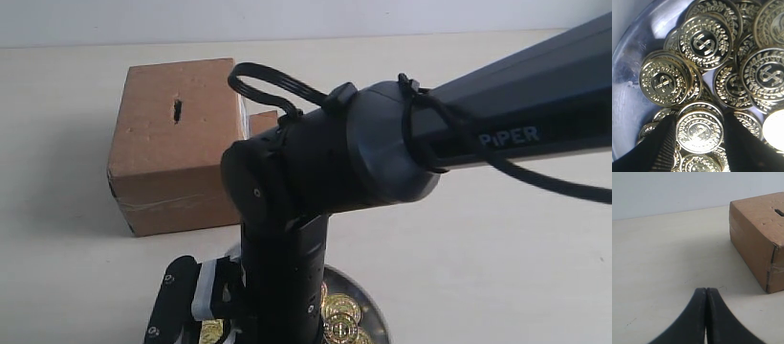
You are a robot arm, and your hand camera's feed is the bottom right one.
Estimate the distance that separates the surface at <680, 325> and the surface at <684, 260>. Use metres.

0.363 m

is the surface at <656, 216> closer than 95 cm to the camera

Yes

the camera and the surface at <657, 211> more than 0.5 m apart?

Yes

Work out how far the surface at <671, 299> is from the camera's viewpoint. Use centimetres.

34.7 cm

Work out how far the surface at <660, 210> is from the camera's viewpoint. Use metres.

0.657 m

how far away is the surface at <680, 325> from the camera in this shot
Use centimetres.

7.6 cm

